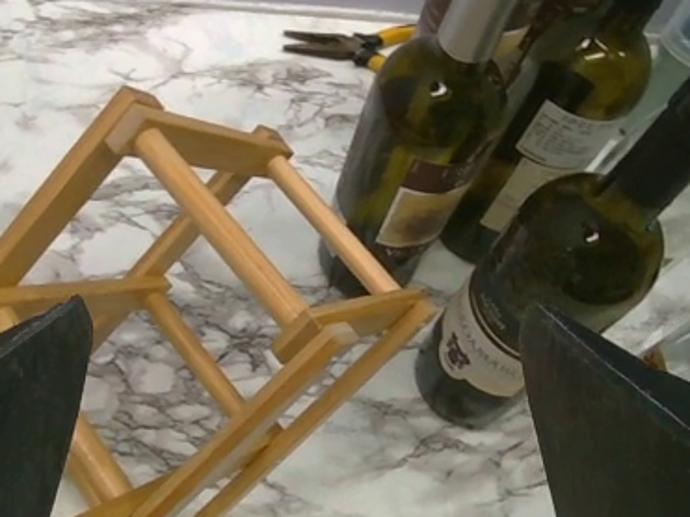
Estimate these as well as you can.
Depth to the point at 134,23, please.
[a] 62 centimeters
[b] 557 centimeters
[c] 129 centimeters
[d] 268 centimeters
[a]

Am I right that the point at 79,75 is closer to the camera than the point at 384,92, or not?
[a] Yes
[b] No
[b]

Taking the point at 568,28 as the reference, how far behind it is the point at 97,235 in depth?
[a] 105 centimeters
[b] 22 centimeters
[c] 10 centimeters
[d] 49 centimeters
[c]

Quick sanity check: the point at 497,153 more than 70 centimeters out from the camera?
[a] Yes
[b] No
[b]

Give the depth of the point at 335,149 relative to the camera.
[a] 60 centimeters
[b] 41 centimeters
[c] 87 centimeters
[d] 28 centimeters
[a]

